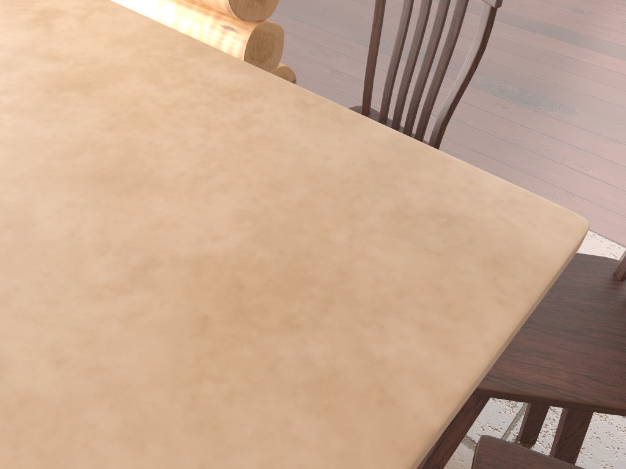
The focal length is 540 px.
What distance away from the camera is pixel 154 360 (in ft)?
1.98

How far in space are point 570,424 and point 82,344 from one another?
1045 mm

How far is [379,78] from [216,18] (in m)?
1.08

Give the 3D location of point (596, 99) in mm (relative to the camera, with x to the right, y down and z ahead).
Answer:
(1718, -821, 3287)

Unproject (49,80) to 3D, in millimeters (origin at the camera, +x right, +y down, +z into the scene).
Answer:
(-505, -295, 1040)

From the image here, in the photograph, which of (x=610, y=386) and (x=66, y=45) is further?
(x=66, y=45)

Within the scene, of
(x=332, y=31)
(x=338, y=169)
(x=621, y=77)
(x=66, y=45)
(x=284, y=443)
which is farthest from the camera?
(x=332, y=31)

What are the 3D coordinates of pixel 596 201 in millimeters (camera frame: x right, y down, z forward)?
(1383, -162, 2641)

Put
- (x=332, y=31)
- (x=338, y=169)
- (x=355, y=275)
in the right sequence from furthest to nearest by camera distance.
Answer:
1. (x=332, y=31)
2. (x=338, y=169)
3. (x=355, y=275)

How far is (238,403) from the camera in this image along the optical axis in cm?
57

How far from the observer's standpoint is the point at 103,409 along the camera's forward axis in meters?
0.56

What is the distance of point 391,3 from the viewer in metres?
4.31

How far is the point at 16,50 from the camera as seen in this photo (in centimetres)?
113

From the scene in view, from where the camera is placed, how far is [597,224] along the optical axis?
2529mm

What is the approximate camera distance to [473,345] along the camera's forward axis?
2.01ft

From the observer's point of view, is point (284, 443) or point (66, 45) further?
point (66, 45)

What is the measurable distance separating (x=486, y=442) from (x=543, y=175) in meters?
2.15

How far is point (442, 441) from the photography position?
133 cm

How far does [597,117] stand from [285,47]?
6.77 ft

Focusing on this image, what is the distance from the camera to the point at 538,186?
2.73 meters

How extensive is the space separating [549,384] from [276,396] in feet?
2.19

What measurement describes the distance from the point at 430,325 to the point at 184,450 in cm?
30

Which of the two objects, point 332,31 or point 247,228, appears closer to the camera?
point 247,228
